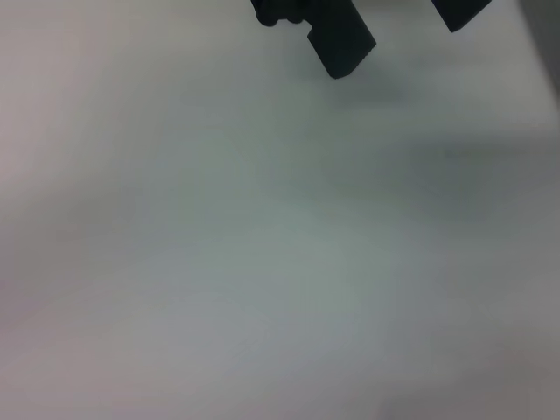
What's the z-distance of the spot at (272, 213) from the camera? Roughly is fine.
The estimated depth of the spot at (272, 213) from the camera is 26 centimeters.
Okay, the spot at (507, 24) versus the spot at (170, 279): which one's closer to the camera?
Of the spot at (507, 24) and the spot at (170, 279), nearest the camera position is the spot at (170, 279).
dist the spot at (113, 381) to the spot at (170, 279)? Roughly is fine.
The spot at (113, 381) and the spot at (170, 279) are 5 centimeters apart.
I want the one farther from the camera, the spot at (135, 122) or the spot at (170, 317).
Of the pair the spot at (135, 122) and the spot at (170, 317), the one farther out is the spot at (135, 122).
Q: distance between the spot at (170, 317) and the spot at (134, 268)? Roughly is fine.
Measured in 3D, the distance from the spot at (170, 317) to the spot at (134, 268) is 3 centimeters.
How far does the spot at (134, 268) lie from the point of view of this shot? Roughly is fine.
The distance between the lens and the spot at (134, 268) is 24 centimeters.
